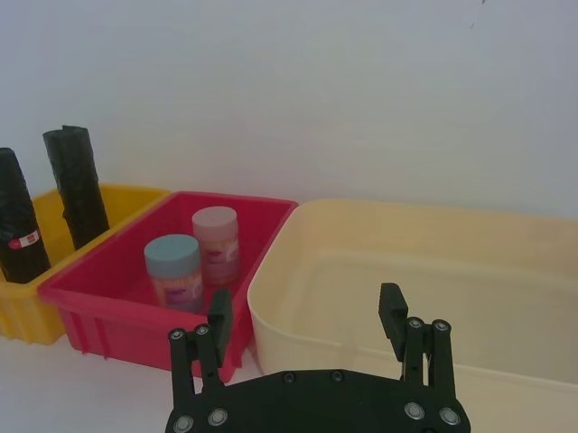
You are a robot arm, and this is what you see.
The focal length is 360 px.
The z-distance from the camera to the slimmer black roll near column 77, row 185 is 17.1in.
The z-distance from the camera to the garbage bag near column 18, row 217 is 13.3in.
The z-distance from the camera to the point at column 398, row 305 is 6.0in.
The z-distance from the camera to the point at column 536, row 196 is 18.8in.
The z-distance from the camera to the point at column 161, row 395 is 11.3in.
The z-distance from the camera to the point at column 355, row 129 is 19.4in.
